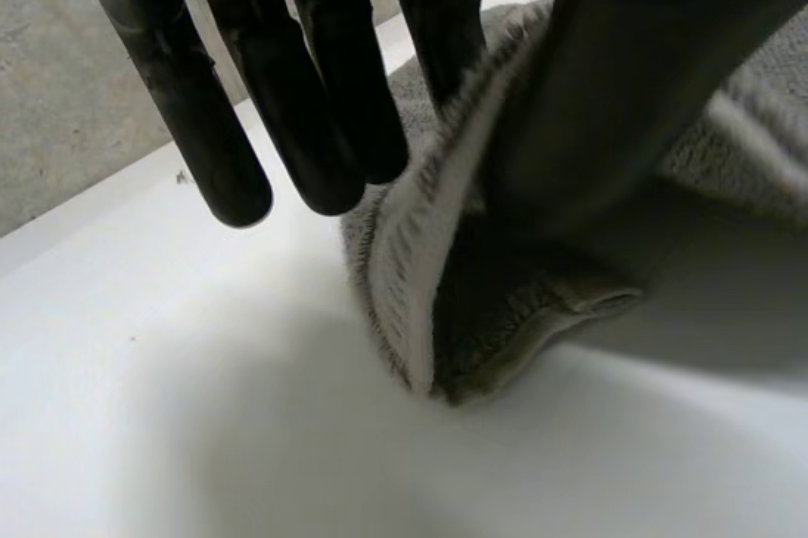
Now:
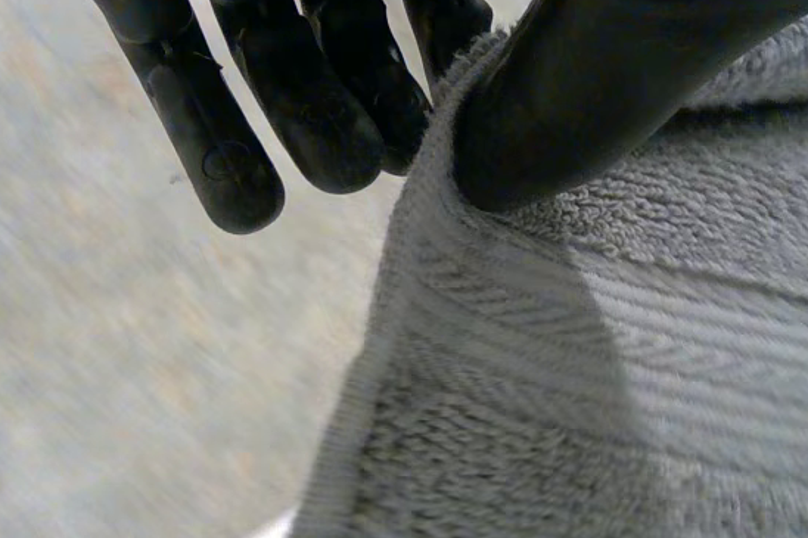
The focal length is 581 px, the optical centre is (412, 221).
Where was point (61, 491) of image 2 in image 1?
out of view
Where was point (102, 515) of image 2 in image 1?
out of view
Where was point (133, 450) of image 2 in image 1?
out of view
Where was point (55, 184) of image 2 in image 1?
out of view
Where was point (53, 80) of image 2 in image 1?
out of view
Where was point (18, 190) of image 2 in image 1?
out of view
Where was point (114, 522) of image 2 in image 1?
out of view
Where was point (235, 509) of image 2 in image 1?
out of view
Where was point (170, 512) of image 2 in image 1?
out of view
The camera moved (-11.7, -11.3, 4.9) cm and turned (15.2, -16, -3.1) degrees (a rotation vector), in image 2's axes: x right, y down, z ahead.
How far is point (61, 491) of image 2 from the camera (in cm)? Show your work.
In image 1: out of view, so can't triangulate
Depth ≈ 44.6 cm
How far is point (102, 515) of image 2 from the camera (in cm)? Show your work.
In image 1: out of view, so can't triangulate
Depth ≈ 45.5 cm
